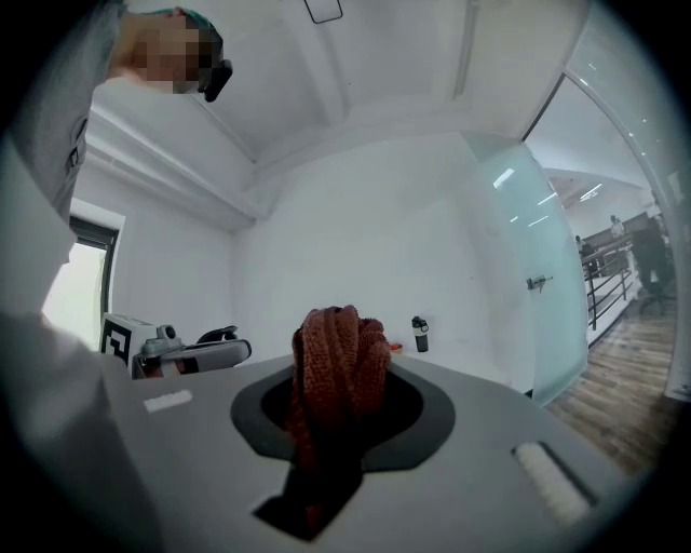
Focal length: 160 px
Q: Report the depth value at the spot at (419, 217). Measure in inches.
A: That's 45.1in.
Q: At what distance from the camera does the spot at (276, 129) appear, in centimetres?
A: That's 162.5cm.
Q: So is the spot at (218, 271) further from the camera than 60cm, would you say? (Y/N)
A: Y
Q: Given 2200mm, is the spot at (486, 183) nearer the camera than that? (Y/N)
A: Y
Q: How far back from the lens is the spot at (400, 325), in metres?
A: Close to 1.066m.
